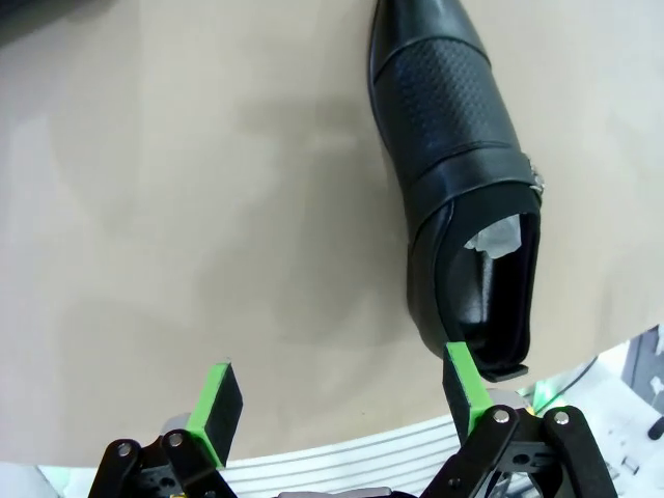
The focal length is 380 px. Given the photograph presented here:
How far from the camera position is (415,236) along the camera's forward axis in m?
0.207

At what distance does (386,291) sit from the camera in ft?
0.916

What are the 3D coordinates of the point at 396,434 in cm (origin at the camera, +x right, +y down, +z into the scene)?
(9.2, 26.1, 50.1)

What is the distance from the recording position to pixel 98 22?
188 mm

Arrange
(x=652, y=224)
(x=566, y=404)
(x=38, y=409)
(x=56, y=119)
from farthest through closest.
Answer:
(x=566, y=404)
(x=652, y=224)
(x=38, y=409)
(x=56, y=119)

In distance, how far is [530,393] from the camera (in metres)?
0.509

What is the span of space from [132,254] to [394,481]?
53.2 cm

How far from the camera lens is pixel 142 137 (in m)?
0.219

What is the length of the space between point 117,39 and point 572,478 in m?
0.312

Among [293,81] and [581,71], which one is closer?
[293,81]

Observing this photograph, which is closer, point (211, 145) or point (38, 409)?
point (211, 145)

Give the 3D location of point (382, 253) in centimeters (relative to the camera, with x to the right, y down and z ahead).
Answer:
(3.5, -0.1, 27.0)

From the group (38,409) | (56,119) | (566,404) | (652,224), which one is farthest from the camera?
(566,404)

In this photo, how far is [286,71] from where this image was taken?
225mm

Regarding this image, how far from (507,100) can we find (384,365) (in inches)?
9.25

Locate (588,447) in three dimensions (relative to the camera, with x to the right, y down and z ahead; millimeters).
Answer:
(64, 48, 70)

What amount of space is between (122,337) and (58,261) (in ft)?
0.251

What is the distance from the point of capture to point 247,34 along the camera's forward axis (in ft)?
0.700

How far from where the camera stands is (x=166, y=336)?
0.259 metres

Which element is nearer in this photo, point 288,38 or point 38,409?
point 288,38

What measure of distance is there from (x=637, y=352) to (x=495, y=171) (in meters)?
0.675

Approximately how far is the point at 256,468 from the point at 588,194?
1.749 feet

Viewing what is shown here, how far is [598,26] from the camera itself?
0.814 ft
